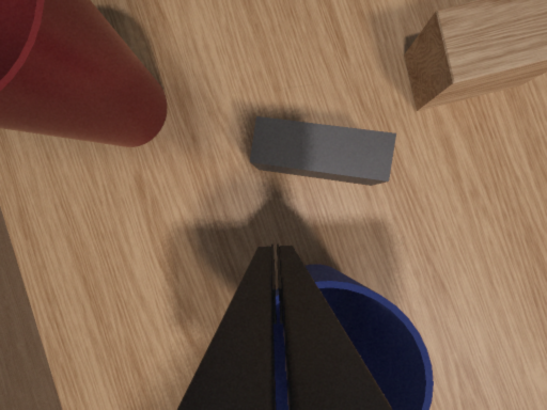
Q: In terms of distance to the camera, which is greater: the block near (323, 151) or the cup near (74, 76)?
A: That would be the block.
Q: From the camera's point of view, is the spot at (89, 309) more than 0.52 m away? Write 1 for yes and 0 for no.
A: 0
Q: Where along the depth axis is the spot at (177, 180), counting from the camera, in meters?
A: Roughly 0.205 m.
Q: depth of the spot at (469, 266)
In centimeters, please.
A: Roughly 18.5 cm from the viewpoint.
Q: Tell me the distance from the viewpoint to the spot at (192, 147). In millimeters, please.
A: 204 mm from the camera.
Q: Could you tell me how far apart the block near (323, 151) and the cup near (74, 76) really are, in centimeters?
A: 13.0 cm
